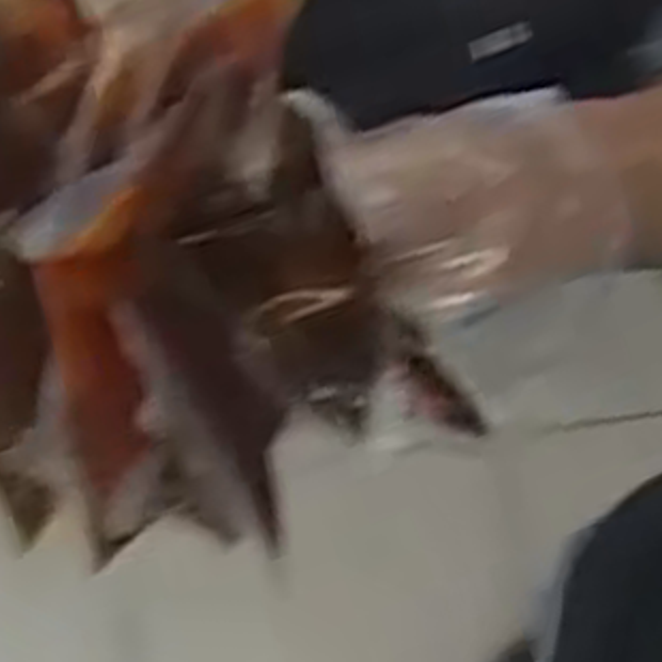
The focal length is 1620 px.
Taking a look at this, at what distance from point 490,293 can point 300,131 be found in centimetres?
9.4

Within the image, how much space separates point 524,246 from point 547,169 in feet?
0.081

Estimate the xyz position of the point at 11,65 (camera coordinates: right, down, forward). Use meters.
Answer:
(-0.082, -0.068, 0.417)

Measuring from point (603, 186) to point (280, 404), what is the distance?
0.431 ft

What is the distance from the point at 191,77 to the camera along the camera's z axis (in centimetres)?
39.5

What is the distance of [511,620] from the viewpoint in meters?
1.563

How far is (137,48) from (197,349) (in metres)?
0.072

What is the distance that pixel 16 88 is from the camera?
0.416 meters

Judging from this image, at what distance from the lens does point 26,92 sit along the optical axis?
0.412 metres

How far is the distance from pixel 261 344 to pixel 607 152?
0.442 feet

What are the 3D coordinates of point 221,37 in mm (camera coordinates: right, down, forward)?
(-27, -72, 402)

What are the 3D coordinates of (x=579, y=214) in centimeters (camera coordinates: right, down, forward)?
(7.6, -3.6, 49.9)

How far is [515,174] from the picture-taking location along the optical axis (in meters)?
0.493

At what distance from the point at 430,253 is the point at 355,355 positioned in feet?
0.194

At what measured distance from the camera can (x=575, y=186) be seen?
49.8cm

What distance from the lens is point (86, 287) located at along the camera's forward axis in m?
0.363

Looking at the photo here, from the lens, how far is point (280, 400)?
0.438m

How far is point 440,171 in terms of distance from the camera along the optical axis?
48.7 cm
